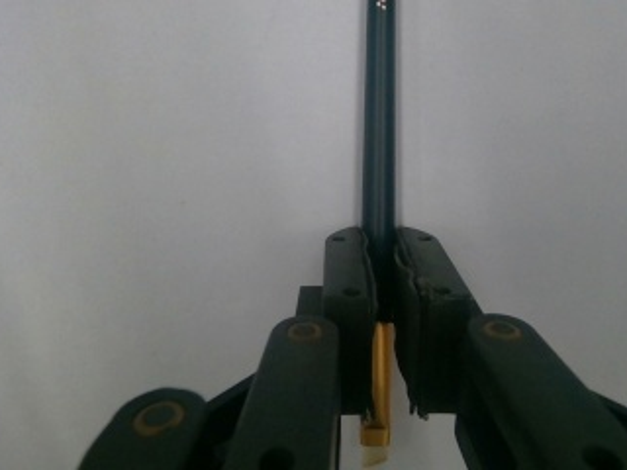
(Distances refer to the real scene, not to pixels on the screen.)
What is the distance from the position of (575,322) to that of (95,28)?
14.2cm

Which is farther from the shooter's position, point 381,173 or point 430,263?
point 381,173

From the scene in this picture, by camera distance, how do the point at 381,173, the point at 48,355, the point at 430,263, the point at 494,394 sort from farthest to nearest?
1. the point at 48,355
2. the point at 381,173
3. the point at 430,263
4. the point at 494,394

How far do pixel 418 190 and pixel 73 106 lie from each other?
89mm

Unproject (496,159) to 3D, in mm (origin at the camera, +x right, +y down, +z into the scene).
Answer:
(45, -19, 102)

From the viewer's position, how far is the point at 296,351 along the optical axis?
64 millimetres

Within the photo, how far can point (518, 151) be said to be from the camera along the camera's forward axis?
0.331 ft

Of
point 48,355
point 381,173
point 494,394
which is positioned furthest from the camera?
point 48,355

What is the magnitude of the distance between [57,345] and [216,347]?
4.5cm

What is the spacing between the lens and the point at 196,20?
4.09 inches

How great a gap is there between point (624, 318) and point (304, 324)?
0.089m

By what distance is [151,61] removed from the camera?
0.350ft

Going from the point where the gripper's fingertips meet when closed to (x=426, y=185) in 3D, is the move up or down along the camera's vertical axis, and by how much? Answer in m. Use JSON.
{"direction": "up", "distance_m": 0.019}

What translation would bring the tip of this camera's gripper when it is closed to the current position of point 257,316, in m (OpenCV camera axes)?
(-0.031, 0.015, 0.004)

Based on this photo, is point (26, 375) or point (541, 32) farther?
point (26, 375)

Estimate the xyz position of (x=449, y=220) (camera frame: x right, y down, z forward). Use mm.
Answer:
(35, -4, 106)

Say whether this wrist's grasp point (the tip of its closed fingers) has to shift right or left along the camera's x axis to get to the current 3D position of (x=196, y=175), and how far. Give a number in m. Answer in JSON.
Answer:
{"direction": "left", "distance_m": 0.046}

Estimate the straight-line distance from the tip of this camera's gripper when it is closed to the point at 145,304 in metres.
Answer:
0.063

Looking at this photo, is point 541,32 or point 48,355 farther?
point 48,355

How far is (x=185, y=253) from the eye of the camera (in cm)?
11.4

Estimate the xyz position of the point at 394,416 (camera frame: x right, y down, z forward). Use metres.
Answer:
(0.020, 0.044, 0.102)

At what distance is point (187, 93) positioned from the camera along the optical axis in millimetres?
107

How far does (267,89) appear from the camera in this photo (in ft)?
0.344

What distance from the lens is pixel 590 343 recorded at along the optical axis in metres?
0.107

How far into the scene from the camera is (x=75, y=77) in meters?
0.109

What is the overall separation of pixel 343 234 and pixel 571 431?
2.32 inches

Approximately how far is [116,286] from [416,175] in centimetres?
8.5
